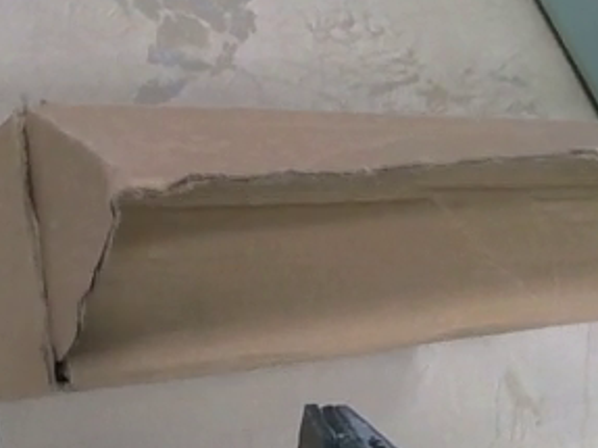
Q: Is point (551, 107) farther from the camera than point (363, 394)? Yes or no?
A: Yes
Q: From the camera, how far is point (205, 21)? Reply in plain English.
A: Point (205, 21) is at a depth of 450 mm.
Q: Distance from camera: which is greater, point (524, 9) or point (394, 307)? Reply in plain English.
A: Of point (524, 9) and point (394, 307), the one with the larger depth is point (524, 9).
